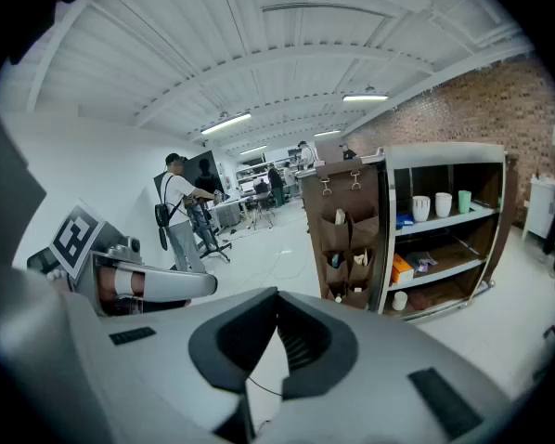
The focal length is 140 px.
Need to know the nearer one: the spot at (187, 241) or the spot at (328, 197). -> The spot at (328, 197).
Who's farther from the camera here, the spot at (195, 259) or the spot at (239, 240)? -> The spot at (239, 240).
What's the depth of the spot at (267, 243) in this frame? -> Around 2.39 m.
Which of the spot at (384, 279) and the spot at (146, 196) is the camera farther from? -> The spot at (146, 196).
